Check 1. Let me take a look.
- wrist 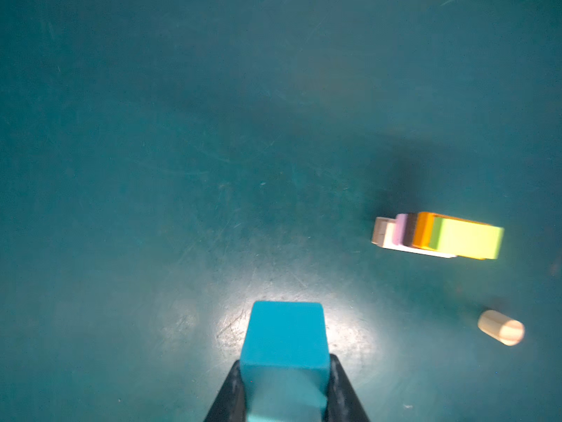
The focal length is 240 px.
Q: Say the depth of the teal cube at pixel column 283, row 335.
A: It's about 3.3 inches away.
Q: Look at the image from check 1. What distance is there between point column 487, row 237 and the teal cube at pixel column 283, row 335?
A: My estimate is 7.6 inches.
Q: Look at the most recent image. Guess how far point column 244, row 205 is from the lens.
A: 10.5 inches or so.
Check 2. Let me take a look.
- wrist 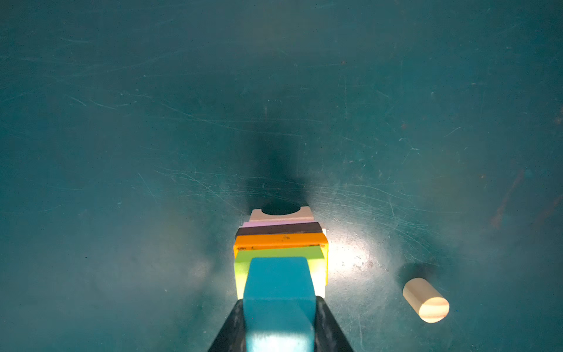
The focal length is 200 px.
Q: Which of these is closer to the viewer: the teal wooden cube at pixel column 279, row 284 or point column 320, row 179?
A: The nearer one is the teal wooden cube at pixel column 279, row 284.
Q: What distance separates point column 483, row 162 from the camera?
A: Maybe 7.6 inches.
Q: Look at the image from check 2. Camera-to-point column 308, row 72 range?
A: 6.8 inches from the camera.
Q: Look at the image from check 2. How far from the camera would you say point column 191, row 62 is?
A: Depth: 6.8 inches.
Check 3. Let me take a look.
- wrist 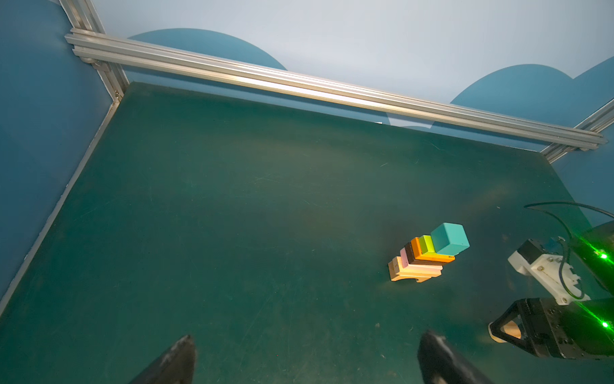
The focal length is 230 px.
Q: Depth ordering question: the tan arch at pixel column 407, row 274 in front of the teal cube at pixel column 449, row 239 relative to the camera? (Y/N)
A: N.
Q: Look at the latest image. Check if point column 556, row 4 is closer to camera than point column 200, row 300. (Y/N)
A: N.
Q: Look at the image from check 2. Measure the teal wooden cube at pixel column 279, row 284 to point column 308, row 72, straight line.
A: Around 6.5 inches.
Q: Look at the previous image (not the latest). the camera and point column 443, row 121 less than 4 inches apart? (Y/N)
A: N.
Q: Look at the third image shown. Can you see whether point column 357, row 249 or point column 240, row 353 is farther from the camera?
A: Point column 357, row 249, it's more distant.
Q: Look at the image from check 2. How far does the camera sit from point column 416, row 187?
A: 7.9 inches.
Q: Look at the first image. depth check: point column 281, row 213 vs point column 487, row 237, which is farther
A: I think point column 281, row 213.
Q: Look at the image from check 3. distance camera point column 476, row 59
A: 20.1 inches, roughly.
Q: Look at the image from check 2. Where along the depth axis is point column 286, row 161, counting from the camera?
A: About 7.6 inches.
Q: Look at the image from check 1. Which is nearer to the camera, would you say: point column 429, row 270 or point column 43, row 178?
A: Looks like point column 43, row 178.
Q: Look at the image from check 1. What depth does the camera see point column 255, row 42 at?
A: Point column 255, row 42 sits about 10.2 inches away.
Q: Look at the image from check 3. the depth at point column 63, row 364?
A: About 9.7 inches.
